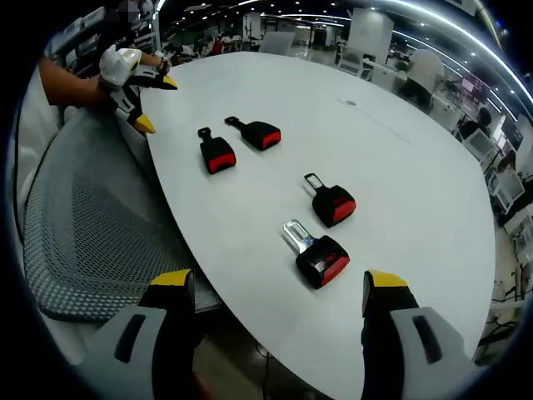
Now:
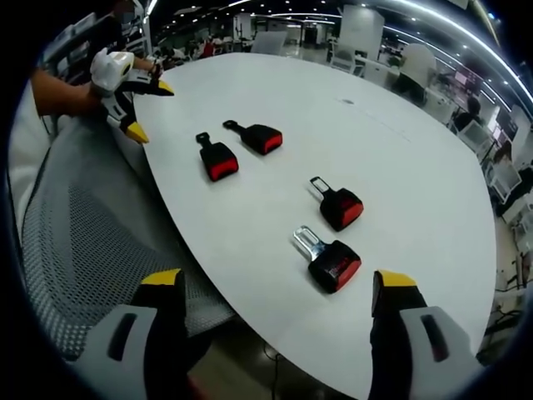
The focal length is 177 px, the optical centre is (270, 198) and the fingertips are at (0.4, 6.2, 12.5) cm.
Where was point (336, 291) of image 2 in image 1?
[322, 286]
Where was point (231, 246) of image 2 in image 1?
[223, 237]
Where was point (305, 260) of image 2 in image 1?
[293, 253]
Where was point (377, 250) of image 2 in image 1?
[369, 248]
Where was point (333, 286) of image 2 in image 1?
[319, 280]
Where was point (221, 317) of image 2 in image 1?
[206, 303]
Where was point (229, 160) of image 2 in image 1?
[227, 154]
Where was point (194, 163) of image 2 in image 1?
[194, 156]
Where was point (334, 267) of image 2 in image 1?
[320, 261]
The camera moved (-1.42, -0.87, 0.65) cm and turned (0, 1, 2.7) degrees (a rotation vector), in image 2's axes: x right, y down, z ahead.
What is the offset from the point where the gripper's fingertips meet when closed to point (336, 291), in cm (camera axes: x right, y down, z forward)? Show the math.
Same point in image 1: (322, 286)
Lens distortion: too large to triangulate
Depth by eye ~ 17.4 cm
Right of the camera ~ 7.6 cm
Down from the camera ~ 10.7 cm
From the fingertips = (right, down, depth) - fingertips = (7.6, 10.7, 17.4) - (0.4, 6.2, 12.5) = (7.2, 4.5, 4.9) cm
Between the fingers? no
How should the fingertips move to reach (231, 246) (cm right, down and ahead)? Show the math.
Same point in image 1: (223, 237)
Lens distortion: small
Corrected for the turn = (223, 237) rotated by (0, -1, -2.7) degrees = (222, 239)
Shift in x = 222 - 231 = -9 px, too small to triangulate
Depth by eye ~ 21.2 cm
Right of the camera ~ -5.0 cm
Down from the camera ~ 5.9 cm
From the fingertips = (right, down, depth) - fingertips = (-5.0, 5.9, 21.2) - (0.4, 6.2, 12.5) = (-5.4, -0.3, 8.7) cm
Between the fingers? no
